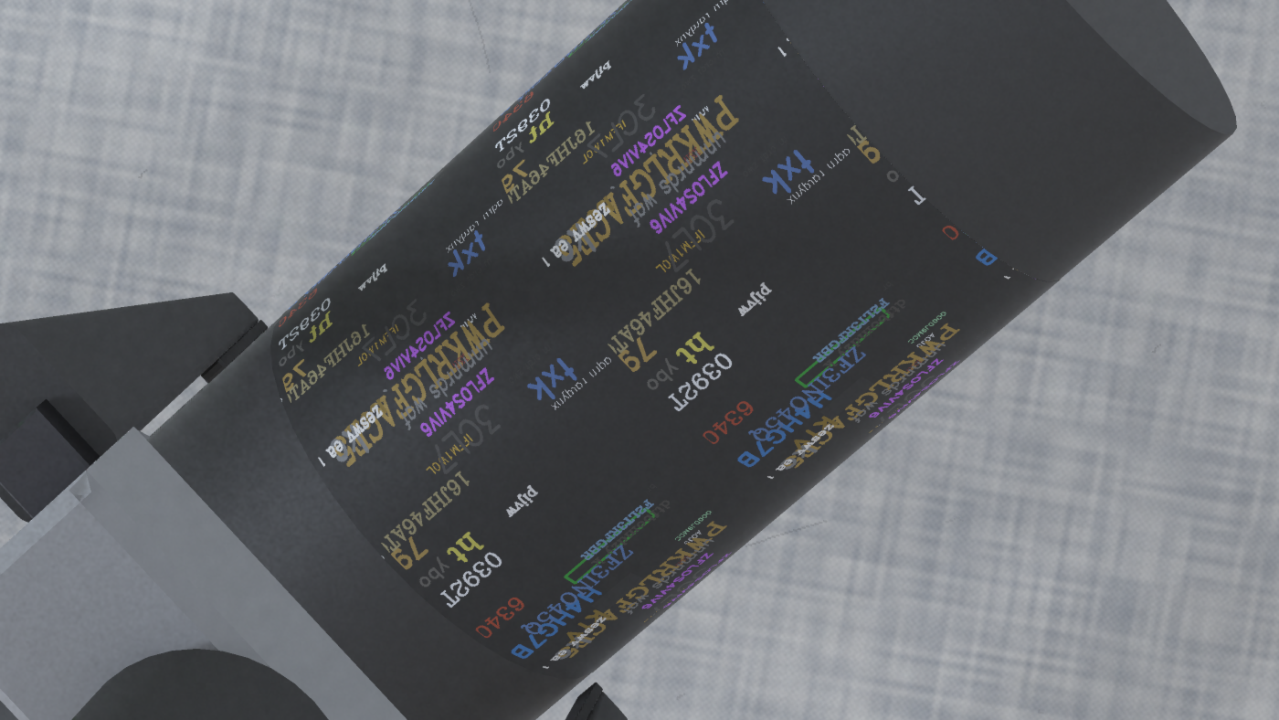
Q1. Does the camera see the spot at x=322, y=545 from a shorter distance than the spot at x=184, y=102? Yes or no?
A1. Yes.

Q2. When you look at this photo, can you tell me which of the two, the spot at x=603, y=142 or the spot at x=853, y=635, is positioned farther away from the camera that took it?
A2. The spot at x=853, y=635.

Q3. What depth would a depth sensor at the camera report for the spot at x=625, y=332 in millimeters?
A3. Approximately 650 mm.

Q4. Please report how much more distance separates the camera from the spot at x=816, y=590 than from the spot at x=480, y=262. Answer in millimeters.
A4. Approximately 224 mm.

